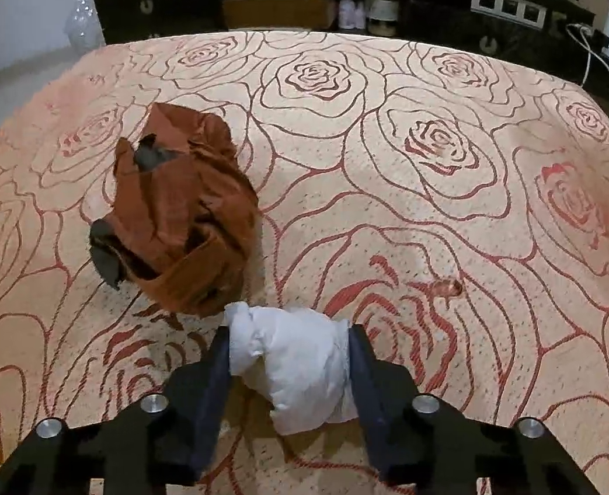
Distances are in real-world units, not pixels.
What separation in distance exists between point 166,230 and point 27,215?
0.157 meters

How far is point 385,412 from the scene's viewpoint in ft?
0.247

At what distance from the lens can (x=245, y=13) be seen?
100.2 cm

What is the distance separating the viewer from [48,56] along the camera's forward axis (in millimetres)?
1600

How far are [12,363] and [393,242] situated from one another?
0.622ft

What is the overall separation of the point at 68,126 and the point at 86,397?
0.242 metres

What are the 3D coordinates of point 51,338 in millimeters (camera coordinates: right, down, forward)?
(-114, 41, 130)

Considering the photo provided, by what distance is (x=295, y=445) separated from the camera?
4.25 inches

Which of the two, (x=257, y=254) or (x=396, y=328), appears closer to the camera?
(x=396, y=328)

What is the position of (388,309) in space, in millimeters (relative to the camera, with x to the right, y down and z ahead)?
(34, 25, 141)

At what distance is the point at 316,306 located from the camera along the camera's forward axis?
0.142m

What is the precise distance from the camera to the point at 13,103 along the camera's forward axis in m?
1.306

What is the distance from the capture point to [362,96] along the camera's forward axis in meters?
0.250

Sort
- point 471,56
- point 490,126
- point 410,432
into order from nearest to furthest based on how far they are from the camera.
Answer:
point 410,432 → point 490,126 → point 471,56

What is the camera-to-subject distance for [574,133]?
235 mm

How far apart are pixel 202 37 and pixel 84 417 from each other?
1.333 feet

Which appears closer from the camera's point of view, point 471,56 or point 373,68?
point 373,68

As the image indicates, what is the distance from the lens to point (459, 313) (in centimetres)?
13.8

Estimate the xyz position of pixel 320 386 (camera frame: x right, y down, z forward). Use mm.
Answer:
(5, 41, 102)

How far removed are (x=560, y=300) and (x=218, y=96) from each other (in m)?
0.263

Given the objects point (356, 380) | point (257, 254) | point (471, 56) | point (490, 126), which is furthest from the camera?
point (471, 56)

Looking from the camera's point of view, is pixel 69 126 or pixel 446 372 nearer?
pixel 446 372

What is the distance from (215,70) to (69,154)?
0.149m
